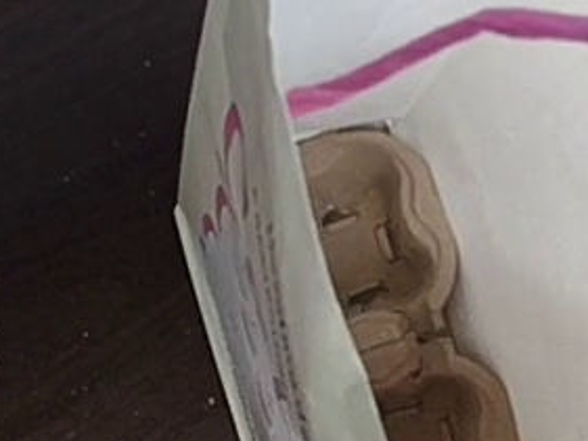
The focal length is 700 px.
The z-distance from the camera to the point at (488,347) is 12.4 inches.
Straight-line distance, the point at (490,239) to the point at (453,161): 1.6 inches.
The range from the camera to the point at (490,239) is 11.6 inches.
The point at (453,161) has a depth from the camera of 12.3 inches.
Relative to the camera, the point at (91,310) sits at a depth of 14.2 inches.
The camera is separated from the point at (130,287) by 14.4 inches.
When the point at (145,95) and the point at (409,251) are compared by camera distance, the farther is the point at (145,95).
